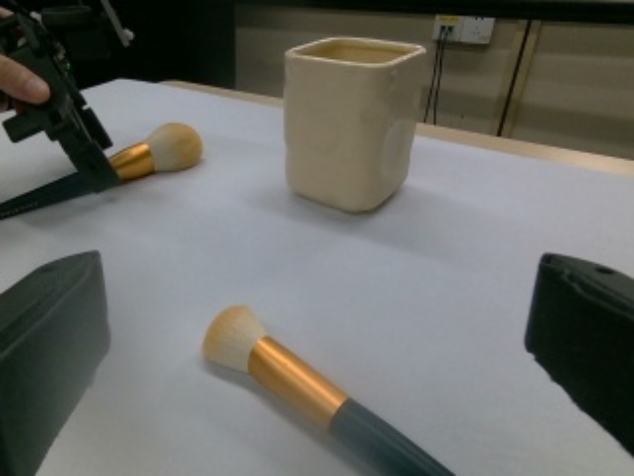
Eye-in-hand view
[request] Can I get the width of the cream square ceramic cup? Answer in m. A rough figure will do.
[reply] About 0.10 m.
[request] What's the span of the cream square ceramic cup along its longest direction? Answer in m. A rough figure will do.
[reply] About 0.13 m.
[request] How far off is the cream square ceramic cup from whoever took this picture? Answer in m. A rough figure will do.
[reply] About 0.27 m.
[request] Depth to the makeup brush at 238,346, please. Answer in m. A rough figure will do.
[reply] About 0.20 m.
